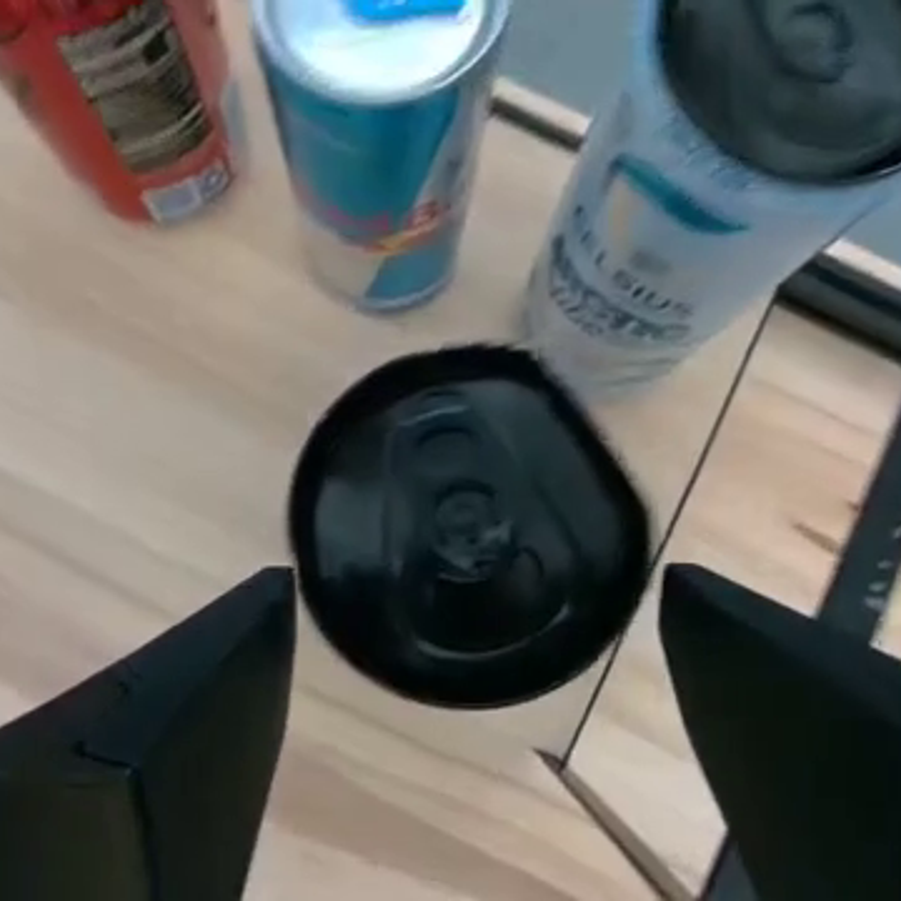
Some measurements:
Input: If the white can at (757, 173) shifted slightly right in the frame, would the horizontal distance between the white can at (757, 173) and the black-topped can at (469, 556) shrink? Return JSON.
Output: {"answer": "no"}
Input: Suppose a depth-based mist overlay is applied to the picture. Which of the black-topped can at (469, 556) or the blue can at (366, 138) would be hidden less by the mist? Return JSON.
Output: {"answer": "the black-topped can"}
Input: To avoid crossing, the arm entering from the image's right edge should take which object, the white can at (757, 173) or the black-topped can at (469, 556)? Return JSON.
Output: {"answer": "the white can"}
